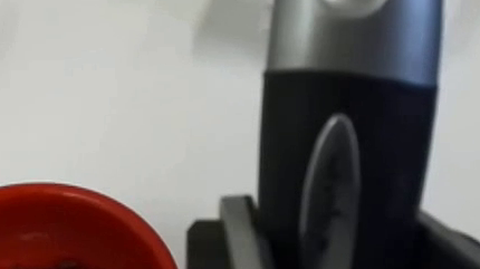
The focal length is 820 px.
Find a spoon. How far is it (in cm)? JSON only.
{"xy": [348, 149], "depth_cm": 14.2}
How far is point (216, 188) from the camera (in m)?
0.47
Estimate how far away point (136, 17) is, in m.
0.58
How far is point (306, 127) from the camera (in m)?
0.14
